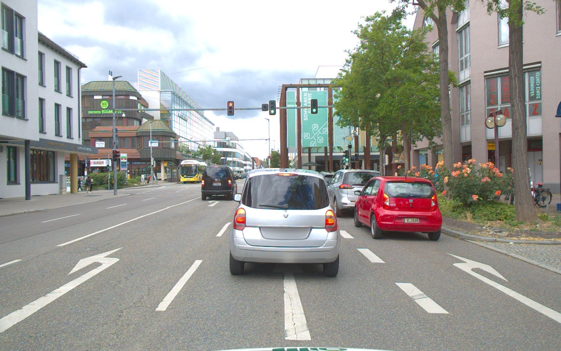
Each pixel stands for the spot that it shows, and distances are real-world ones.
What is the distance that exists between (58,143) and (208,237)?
2746cm

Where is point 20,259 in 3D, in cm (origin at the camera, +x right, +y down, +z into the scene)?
(-461, 143, 820)

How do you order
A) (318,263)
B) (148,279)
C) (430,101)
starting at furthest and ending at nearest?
(430,101), (318,263), (148,279)

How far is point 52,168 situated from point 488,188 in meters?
32.3

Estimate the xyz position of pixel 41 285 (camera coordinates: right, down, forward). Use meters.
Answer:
(-3.24, 1.42, 6.28)

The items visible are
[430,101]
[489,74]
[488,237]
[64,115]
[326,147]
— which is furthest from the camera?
[326,147]

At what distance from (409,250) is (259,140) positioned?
56253 millimetres

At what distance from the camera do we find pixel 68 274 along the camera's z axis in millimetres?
6927

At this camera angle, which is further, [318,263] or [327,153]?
[327,153]

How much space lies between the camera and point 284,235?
660 cm

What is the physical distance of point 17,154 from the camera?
100 feet

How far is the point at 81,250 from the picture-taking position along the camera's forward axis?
29.7ft

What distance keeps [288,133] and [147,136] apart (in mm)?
22453

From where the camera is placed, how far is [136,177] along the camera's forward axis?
67.2 meters

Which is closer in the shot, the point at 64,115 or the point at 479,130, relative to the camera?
the point at 479,130

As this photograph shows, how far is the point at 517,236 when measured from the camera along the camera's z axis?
10790mm

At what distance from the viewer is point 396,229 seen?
1100 centimetres

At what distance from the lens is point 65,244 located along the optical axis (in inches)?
384

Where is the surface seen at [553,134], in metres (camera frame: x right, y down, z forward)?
(15.11, -2.04, 26.59)

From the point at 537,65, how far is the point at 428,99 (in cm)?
1029

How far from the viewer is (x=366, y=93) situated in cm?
2335

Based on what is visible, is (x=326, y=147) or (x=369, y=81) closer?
(x=369, y=81)

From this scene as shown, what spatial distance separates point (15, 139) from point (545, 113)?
29.5m
